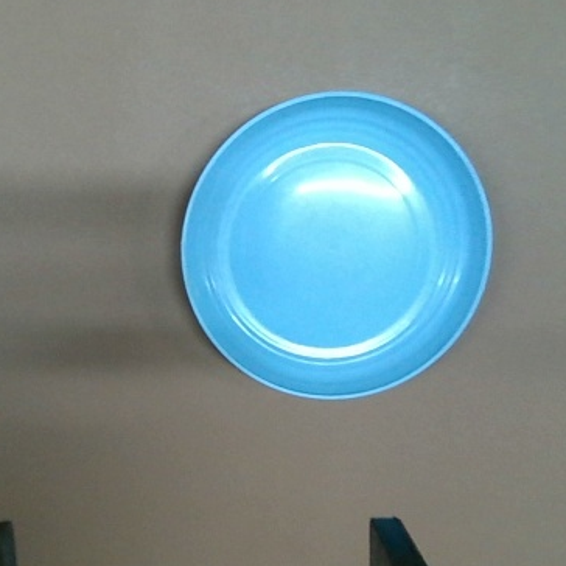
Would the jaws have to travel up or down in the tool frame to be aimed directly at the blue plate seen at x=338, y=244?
up
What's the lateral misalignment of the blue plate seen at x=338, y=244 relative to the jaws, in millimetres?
83mm to the right
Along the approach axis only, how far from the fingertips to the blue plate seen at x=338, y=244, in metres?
roughly 0.247m
